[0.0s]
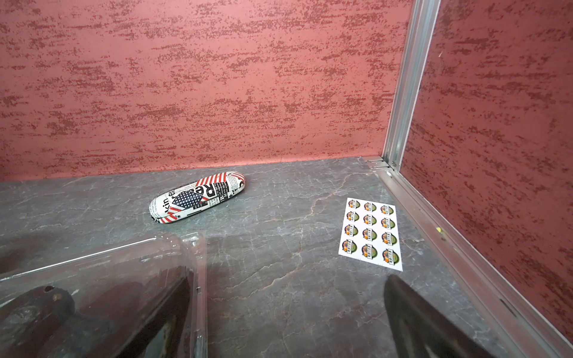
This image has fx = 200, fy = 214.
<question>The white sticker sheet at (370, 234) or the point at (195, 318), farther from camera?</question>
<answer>the white sticker sheet at (370, 234)</answer>
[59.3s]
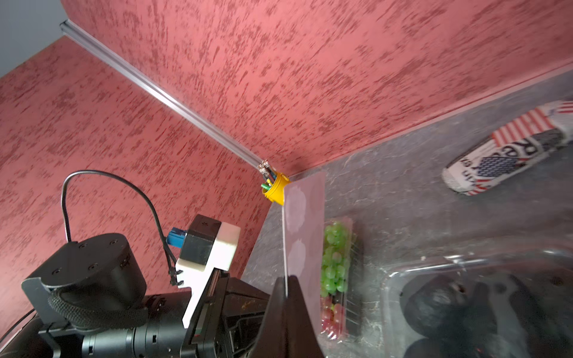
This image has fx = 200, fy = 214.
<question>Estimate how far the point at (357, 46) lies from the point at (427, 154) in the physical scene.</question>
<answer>24.9 centimetres</answer>
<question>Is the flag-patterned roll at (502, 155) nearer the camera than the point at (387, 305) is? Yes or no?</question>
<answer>yes</answer>
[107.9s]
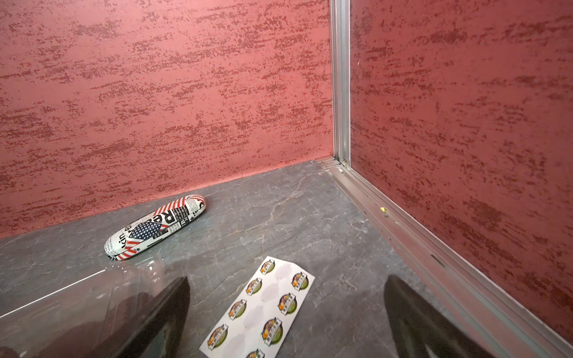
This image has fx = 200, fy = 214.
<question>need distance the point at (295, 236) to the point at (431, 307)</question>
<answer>24.4 centimetres</answer>
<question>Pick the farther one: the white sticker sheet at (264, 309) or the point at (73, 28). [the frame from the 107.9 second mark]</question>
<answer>the point at (73, 28)</answer>
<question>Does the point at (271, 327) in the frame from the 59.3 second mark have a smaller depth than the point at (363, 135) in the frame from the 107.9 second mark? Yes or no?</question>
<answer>yes</answer>
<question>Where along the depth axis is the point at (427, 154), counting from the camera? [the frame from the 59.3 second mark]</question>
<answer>41.2 centimetres</answer>
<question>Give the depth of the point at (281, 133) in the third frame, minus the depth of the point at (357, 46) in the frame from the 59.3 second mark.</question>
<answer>11.2 centimetres</answer>
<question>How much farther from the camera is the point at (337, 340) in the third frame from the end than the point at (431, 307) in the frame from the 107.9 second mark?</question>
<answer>11.7 centimetres</answer>
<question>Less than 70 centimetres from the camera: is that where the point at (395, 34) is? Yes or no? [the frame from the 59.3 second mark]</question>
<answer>yes</answer>
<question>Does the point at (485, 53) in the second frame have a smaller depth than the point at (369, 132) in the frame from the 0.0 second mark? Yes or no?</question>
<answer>yes</answer>
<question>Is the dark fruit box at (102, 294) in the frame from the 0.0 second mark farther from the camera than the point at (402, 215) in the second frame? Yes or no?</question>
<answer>no</answer>
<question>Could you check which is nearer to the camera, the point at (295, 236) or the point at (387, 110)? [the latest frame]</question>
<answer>the point at (295, 236)</answer>
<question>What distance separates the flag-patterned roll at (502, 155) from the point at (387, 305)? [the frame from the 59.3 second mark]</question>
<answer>26.5 centimetres</answer>
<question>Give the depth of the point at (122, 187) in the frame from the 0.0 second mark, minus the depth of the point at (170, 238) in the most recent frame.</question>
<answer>8.4 centimetres</answer>
